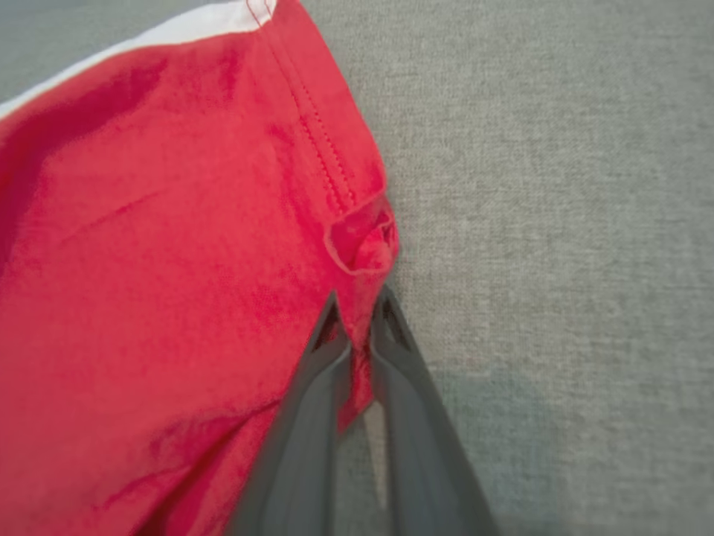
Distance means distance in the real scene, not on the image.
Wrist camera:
distance between the point at (88, 407) and the point at (445, 185):
0.123 m
the point at (302, 208) range from camera:
0.114 m
the point at (445, 185) depth from viewpoint:
0.111 m
the point at (226, 348) camera depth:
0.102 m
the point at (473, 180) depth (from camera):
0.110 m
the point at (88, 407) observed depth:
0.102 m
camera range to the point at (49, 321):
0.117 m
dist the point at (302, 208) to the point at (226, 348):
0.047 m
